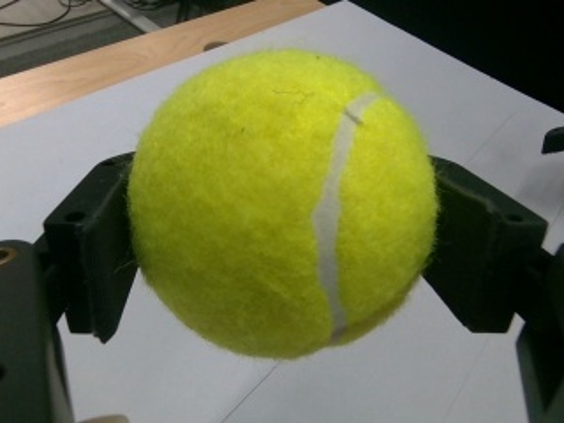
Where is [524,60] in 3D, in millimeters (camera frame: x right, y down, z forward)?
(447, -280, 747)

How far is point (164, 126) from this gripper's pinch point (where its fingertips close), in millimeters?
49

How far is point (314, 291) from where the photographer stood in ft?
0.193

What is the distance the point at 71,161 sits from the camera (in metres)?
0.303

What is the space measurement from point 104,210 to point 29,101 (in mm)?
387

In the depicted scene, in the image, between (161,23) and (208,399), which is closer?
(208,399)

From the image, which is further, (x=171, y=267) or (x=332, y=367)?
(x=332, y=367)

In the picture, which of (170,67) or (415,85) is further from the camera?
(415,85)

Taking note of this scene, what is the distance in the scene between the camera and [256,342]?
0.066 m

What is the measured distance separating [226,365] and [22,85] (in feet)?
1.205

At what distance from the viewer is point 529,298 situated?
0.080 meters

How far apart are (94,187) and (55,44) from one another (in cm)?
192.2

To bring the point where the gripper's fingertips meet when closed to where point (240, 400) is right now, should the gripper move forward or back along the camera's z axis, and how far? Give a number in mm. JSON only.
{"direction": "forward", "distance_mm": 112}

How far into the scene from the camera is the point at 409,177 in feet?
0.207

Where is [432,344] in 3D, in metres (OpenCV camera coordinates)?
(0.103, 0.091, 0.271)

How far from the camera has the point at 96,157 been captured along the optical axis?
0.311 metres

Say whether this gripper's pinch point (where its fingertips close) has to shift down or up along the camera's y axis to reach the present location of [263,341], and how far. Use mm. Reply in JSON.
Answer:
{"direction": "down", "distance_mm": 27}

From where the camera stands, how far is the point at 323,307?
0.061 metres

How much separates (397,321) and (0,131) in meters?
0.357

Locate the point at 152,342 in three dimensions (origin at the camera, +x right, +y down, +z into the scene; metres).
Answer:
(-0.080, 0.081, 0.228)

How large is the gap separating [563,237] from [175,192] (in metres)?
0.414

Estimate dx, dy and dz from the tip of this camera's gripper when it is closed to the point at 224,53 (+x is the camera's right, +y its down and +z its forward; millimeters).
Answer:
(-64, -185, 346)

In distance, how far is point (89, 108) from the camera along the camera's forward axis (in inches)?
13.71

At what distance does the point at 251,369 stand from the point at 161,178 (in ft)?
0.657

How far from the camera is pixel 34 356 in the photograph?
4.9 centimetres

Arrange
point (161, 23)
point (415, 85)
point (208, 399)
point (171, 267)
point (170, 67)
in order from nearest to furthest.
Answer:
point (171, 267) < point (208, 399) < point (170, 67) < point (415, 85) < point (161, 23)

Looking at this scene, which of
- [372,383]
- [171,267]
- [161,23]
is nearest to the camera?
[171,267]
